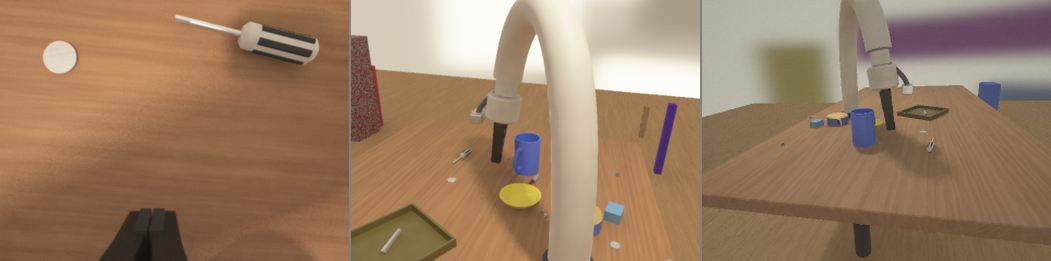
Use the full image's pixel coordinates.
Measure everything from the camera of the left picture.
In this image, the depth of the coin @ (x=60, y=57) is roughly 13.6 cm.
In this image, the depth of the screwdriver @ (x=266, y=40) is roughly 12.4 cm.
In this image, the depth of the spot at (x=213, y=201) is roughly 13.7 cm.
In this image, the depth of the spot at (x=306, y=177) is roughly 13.8 cm.
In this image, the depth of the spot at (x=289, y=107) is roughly 13.9 cm.
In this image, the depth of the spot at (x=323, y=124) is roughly 14.0 cm.
